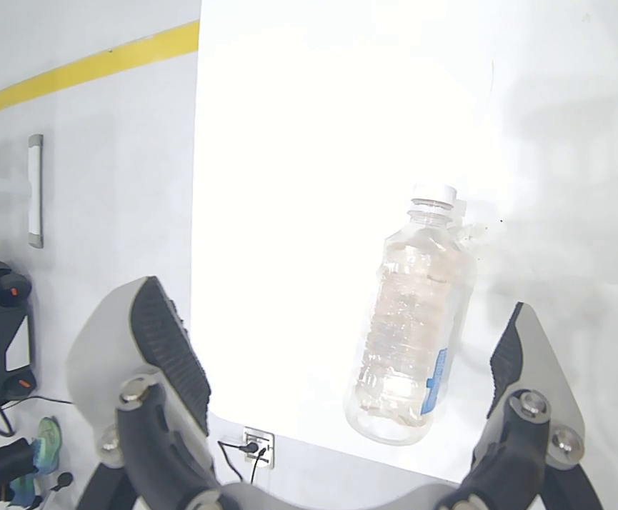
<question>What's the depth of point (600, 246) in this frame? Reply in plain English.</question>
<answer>About 0.21 m from the camera.</answer>
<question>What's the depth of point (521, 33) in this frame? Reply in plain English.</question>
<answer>About 0.24 m from the camera.</answer>
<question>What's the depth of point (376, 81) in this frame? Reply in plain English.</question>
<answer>About 0.29 m from the camera.</answer>
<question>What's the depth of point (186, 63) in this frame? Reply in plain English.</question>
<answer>About 1.20 m from the camera.</answer>
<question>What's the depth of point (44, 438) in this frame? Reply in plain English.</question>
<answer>About 1.47 m from the camera.</answer>
